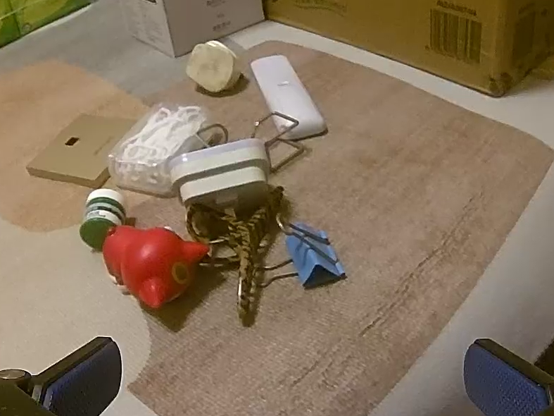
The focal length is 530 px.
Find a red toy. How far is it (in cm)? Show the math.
Pixel: (151, 261)
Opposite edges: (130, 292), (167, 228)
Span in pixels = sqrt((167 - 130)**2 + (292 - 228)**2) = 74 px
Actual span ~ 4.4 cm
Distance from the camera = focal length * actual span / span in pixels = 530 * 4.4 / 74 = 31.5 cm
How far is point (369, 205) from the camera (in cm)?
36.6
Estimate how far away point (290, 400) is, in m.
0.263
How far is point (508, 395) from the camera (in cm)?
9.9
